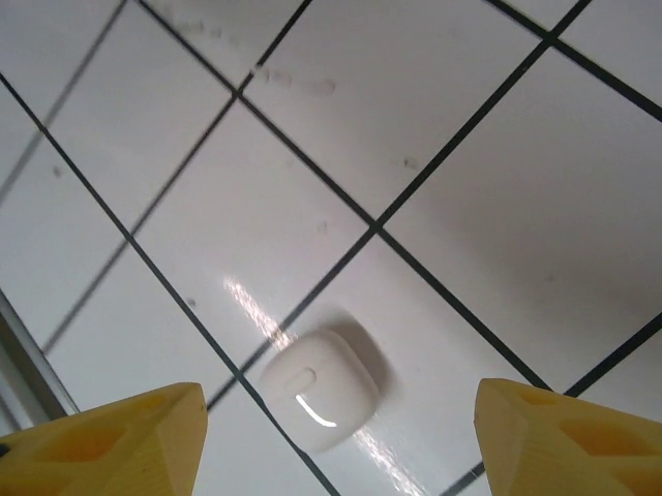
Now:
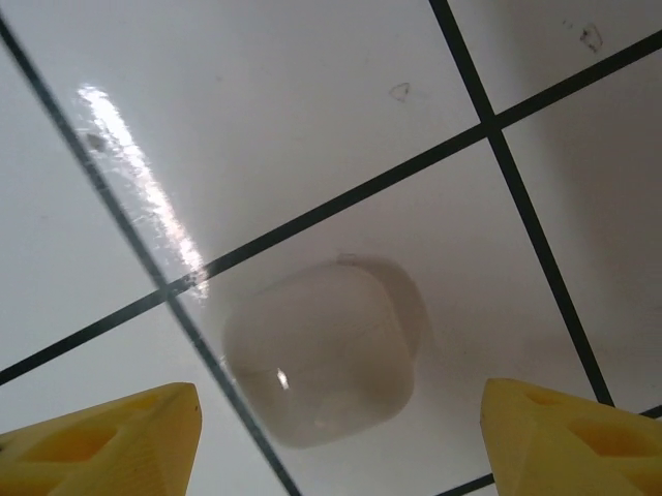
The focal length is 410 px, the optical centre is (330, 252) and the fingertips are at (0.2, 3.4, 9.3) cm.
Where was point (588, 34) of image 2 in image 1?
[407, 162]
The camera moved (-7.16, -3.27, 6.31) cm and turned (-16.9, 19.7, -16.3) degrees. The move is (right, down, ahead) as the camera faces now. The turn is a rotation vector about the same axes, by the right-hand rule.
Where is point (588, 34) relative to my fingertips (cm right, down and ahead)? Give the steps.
In image 1: (407, 162)
Lens distortion: small
With the camera's turn undone = (407, 162) rotated by (16.9, -19.7, 16.3) degrees = (309, 34)
Shift in x = 309 - 588 = -279 px
Pixels from centre = 309 - 330 = -21 px
Depth = (focal length * move right - pixels from centre * move ahead) / shift = (410 * (-7.16) - (-21) * 6.31) / (-279) = (-2935.6 - (-132.51)) / (-279) = -2803.09 / (-279) = 10.0 cm
Right of the camera = (x - centre x) * depth / focal length = (588 - 330) * 10.0 / 410 = 6.3 cm
Down from the camera = (y - centre y) * depth / focal length = (34 - 252) * 10.0 / 410 = -5.3 cm
From the fingertips = (right, down, depth) - fingertips = (6.3, -5.3, 10.0) - (0.2, 3.4, 9.3) = (6.1, -8.7, 0.7) cm
Would the fingertips close on that exact spot? no
